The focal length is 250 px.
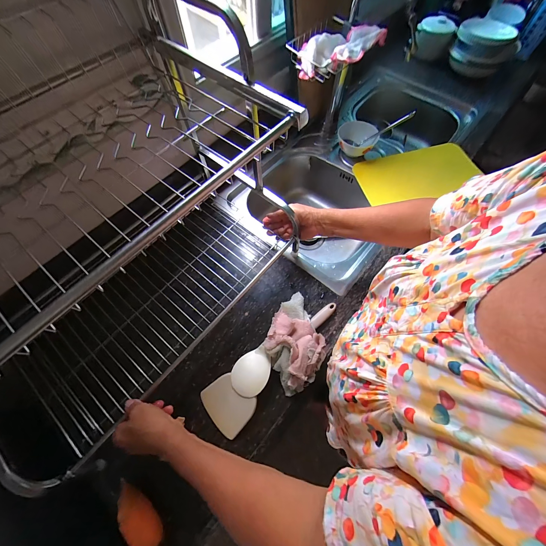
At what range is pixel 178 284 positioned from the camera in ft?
1.723

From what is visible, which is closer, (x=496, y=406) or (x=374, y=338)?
(x=496, y=406)

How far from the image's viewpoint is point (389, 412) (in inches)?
8.77

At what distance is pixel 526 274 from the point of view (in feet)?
0.566

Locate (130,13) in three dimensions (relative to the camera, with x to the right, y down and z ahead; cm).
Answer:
(-21.8, -39.9, 38.0)

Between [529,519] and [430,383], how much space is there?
0.081 m

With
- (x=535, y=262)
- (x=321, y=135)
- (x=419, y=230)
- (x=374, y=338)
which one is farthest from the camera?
(x=321, y=135)

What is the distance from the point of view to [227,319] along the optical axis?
0.533 m

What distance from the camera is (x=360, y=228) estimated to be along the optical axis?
1.479 feet

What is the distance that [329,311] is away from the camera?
0.525 m

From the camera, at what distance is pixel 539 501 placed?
0.387 feet

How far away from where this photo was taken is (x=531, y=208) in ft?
0.665

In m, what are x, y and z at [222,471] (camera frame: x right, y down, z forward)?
(-0.059, 0.234, 0.291)

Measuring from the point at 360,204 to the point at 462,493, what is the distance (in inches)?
34.28

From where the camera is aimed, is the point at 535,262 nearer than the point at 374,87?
Yes

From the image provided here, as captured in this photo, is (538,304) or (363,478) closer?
(538,304)

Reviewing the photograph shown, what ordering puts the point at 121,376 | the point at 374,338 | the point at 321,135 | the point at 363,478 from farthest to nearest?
the point at 321,135
the point at 121,376
the point at 374,338
the point at 363,478

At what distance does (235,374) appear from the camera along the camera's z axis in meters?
0.456

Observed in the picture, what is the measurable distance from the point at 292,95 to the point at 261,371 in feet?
2.640

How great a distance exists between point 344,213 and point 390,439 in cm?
35.5

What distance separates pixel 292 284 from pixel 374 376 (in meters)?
0.330

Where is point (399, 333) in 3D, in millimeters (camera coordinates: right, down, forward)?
(133, 63, 259)

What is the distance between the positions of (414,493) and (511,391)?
0.330 ft
